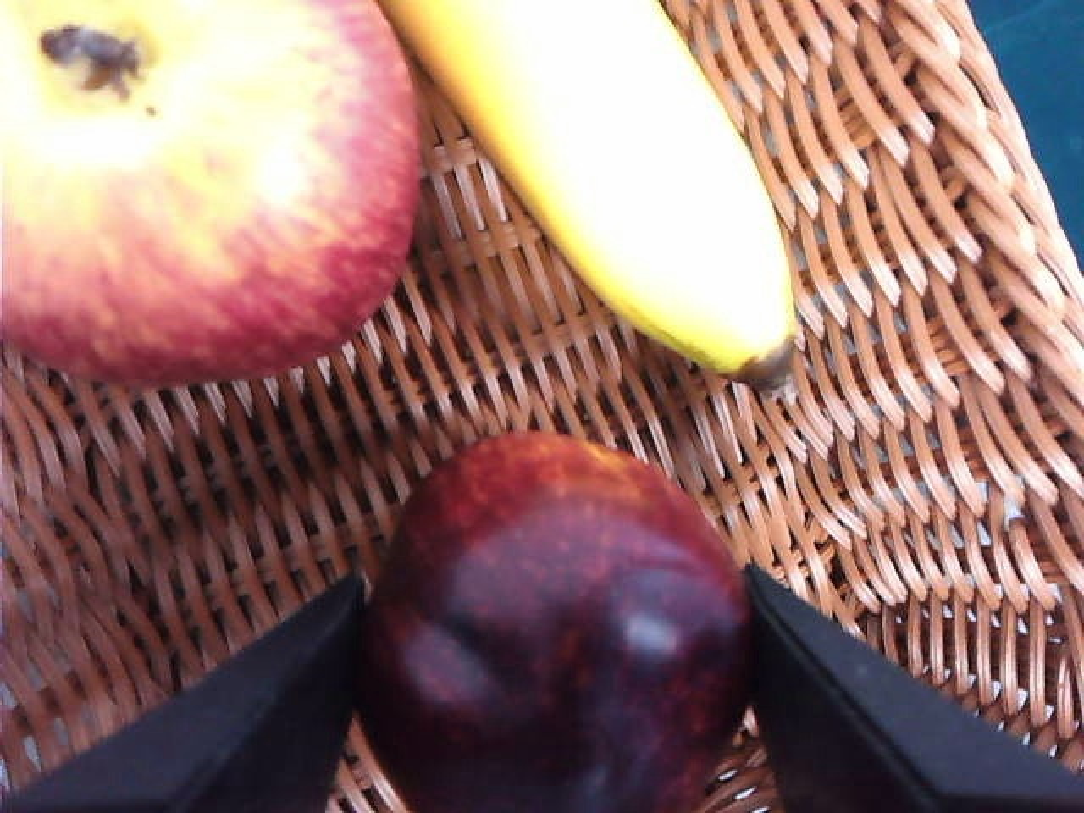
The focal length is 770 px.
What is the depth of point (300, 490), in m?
0.151
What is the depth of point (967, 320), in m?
0.128
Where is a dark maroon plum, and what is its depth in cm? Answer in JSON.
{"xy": [553, 625], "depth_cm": 9.3}
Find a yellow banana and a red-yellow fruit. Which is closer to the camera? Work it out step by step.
Yellow banana: at (610, 187), depth ≈ 12.4 cm
Red-yellow fruit: at (187, 168), depth ≈ 8.8 cm
Comparison: 8.8 < 12.4
Closer to the camera: red-yellow fruit
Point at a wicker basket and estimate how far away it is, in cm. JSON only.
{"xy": [915, 422], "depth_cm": 14.0}
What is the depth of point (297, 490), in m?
0.151
